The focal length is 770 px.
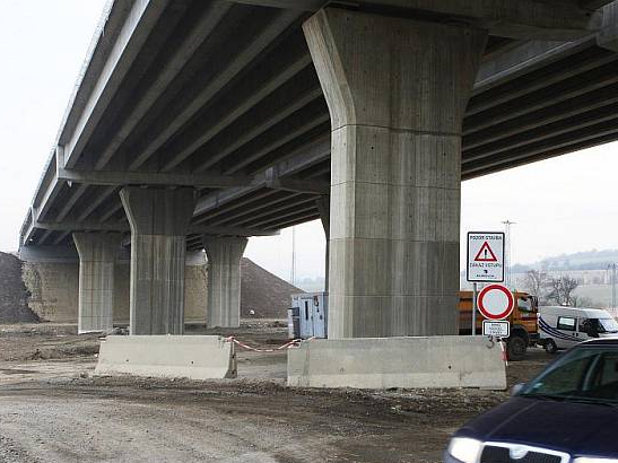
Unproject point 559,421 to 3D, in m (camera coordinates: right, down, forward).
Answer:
(1.67, 1.27, 5.08)

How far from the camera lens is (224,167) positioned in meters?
37.4

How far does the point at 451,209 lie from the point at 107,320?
4821 cm

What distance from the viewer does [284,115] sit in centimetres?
2522

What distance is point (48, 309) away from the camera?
76546mm

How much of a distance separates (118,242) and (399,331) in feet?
170

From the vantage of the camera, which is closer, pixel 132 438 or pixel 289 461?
pixel 289 461

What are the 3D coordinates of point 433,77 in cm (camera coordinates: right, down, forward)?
(250, -310, 1546)

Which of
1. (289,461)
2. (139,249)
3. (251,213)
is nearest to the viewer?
(289,461)

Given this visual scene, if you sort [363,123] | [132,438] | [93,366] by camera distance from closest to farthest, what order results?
[132,438] → [363,123] → [93,366]

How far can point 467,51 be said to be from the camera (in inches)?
628

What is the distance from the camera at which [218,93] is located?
77.9 feet

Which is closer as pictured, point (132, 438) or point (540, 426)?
point (540, 426)

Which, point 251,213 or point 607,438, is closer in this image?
point 607,438

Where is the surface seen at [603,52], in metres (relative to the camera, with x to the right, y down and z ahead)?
(7.61, -4.62, 19.87)

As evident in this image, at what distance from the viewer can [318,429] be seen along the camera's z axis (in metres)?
9.94

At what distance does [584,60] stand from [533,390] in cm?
1655

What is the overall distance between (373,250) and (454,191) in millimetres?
2176

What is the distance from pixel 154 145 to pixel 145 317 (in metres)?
11.5

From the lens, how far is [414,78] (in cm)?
1530

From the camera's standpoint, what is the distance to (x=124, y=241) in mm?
77411

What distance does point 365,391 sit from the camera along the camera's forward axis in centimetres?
1295

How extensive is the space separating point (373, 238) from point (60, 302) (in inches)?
2729
